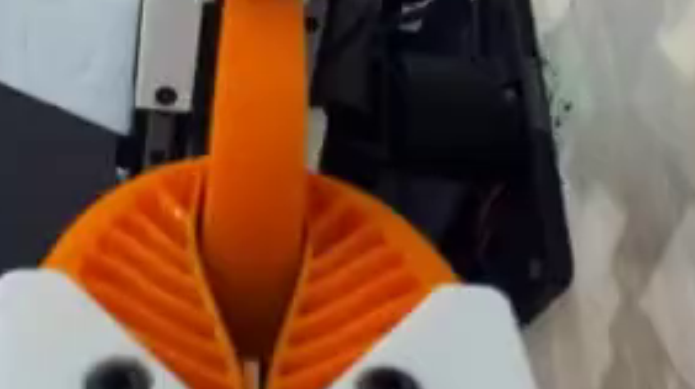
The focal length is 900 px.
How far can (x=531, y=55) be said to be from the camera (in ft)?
1.54

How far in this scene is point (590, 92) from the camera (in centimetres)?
41.7

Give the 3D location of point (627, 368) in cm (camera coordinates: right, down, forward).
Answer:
(10.5, 6.6, 36.7)

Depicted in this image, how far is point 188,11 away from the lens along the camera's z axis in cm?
28.1

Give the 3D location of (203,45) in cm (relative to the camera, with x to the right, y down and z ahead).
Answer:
(-4.7, -4.8, 28.7)

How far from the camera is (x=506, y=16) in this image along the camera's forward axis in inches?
19.45

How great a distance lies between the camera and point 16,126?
255.1 centimetres

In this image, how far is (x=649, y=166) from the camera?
1.205 feet

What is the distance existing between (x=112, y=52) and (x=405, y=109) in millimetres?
170

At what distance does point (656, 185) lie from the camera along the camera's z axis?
360mm

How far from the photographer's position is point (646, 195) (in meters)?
0.36

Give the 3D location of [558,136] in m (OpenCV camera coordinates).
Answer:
(0.098, -0.028, 0.445)

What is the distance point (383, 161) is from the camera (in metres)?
0.44
